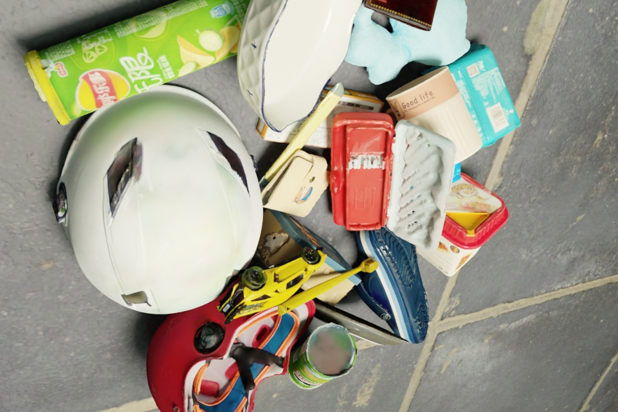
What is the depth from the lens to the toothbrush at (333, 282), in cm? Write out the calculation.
Edge pixels: (277, 309), (377, 261)
True size across the line of sight ≈ 14.3 cm
Size in the image = √((377 - 277)² + (309 - 261)²) = 111 px
Focal length ≈ 590 px
Depth = focal length × true size / size in the image = 590 × 14.3 / 111 = 76.0 cm
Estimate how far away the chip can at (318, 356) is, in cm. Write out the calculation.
Edge pixels: (296, 385), (350, 333)
True size across the line of sight ≈ 11.1 cm
Size in the image = √((350 - 296)² + (385 - 333)²) = 75 px
Depth = focal length × true size / size in the image = 590 × 11.1 / 75 = 87.3 cm
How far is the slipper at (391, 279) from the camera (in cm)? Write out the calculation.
Edge pixels: (384, 227), (404, 339)
True size across the line of sight ≈ 17.8 cm
Size in the image = √((404 - 384)² + (339 - 227)²) = 114 px
Depth = focal length × true size / size in the image = 590 × 17.8 / 114 = 92.1 cm
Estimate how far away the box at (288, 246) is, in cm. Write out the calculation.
Edge pixels: (263, 212), (359, 282)
True size across the line of sight ≈ 16.3 cm
Size in the image = √((359 - 263)² + (282 - 212)²) = 119 px
Depth = focal length × true size / size in the image = 590 × 16.3 / 119 = 80.8 cm
